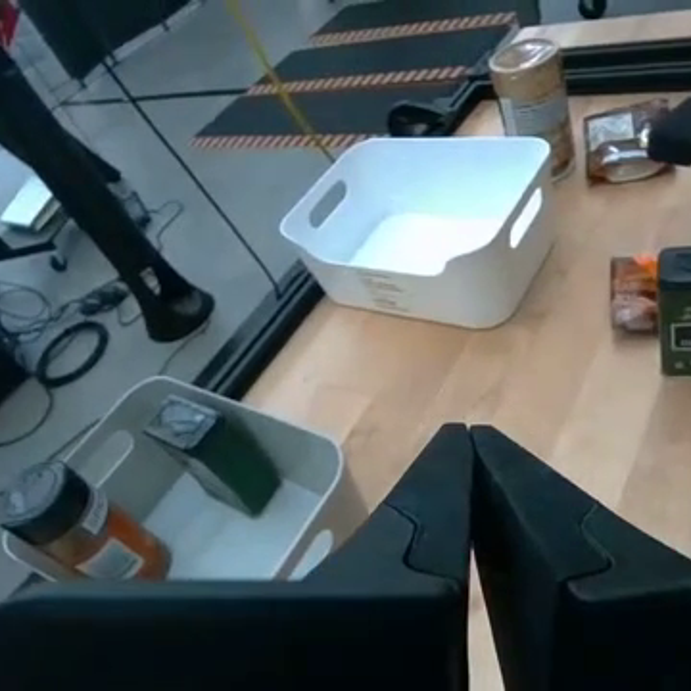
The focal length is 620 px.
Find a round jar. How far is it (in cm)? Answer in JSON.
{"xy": [60, 515], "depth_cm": 34.0}
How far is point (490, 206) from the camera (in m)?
0.529
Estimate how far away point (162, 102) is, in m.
3.918
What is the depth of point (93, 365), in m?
2.170
